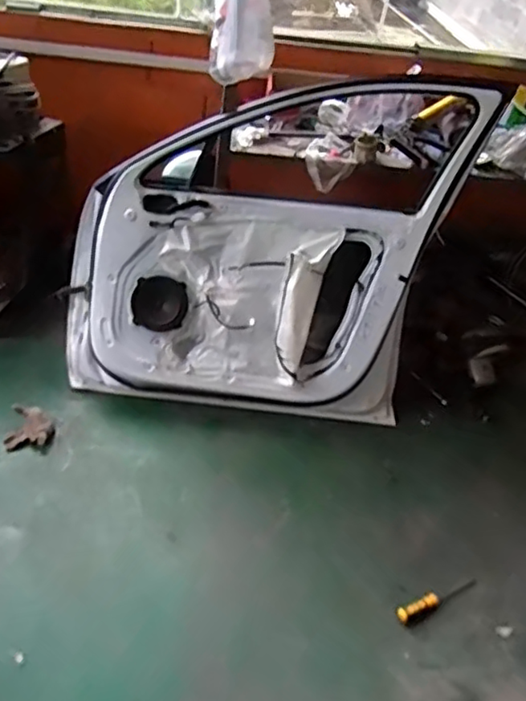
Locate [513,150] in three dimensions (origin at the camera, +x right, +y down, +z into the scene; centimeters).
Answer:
(86.2, -68.9, 203.6)

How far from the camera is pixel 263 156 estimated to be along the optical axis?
184.5cm

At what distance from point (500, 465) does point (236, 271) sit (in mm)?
1047

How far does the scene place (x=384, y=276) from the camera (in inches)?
74.06

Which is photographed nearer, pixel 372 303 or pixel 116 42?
pixel 372 303

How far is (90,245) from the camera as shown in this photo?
188.2 cm

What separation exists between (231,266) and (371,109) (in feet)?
2.445

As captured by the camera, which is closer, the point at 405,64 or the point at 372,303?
the point at 372,303

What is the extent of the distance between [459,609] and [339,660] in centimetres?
35.8

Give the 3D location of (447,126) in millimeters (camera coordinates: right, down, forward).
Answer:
(664, -806, 2115)

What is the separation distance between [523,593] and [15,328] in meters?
1.758

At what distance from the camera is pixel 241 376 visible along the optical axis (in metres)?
1.899

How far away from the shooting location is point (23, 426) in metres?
1.786

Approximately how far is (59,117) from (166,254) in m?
0.732

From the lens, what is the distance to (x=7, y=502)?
5.513 feet

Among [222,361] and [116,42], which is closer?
[222,361]

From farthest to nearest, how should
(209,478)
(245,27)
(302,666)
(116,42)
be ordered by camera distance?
(116,42) → (209,478) → (245,27) → (302,666)

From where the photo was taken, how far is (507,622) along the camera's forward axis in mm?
1590

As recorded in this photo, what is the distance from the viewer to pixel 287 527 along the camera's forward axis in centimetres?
163.3

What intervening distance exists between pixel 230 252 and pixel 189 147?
34.8 centimetres

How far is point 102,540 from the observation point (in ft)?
5.285

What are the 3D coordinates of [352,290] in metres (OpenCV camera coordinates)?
(0.285, -0.193, 1.889)

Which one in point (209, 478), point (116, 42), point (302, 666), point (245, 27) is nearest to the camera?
point (302, 666)
